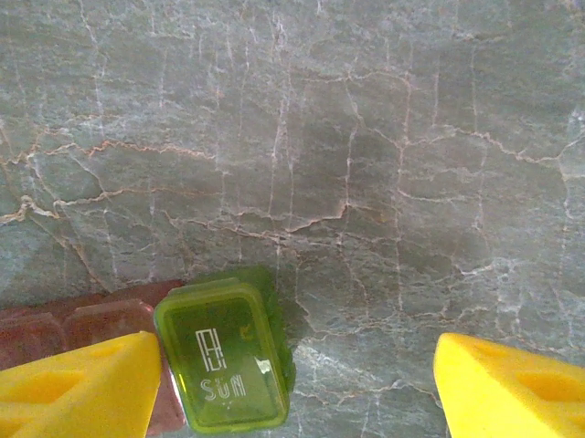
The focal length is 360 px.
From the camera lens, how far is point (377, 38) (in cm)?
9.5

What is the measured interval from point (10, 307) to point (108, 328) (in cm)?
6.2

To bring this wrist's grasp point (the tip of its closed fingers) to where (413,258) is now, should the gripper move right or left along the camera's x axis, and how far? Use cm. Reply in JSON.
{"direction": "right", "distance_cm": 3.4}

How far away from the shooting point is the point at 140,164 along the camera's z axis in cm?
11.1

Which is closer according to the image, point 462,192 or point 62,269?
point 462,192

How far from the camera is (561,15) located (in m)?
0.088

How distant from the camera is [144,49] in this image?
104 mm

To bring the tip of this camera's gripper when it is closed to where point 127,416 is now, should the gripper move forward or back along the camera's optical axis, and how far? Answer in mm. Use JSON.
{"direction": "back", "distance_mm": 17}

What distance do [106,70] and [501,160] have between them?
11.7cm

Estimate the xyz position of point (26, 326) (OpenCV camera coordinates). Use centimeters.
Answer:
(-7.7, 3.1, 10.0)

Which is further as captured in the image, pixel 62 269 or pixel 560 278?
pixel 62 269

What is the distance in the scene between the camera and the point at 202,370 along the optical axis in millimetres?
93

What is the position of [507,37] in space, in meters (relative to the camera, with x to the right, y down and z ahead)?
(0.054, -0.046, 0.091)

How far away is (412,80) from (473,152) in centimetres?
2.6

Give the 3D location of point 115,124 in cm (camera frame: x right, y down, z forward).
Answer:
(-5.6, -2.8, 11.0)

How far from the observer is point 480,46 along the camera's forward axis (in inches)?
3.62

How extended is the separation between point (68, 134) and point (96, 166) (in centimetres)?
1.3

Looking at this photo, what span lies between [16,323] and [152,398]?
0.049 m

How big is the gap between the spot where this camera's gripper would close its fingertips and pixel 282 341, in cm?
0.9

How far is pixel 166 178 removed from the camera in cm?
11.1

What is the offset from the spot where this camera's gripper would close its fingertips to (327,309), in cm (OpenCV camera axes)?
(0.9, -0.6, 1.8)

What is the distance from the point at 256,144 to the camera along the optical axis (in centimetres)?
10.5

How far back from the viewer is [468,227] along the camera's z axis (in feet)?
0.330

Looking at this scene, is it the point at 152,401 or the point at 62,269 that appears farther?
the point at 62,269

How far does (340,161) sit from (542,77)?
0.056m
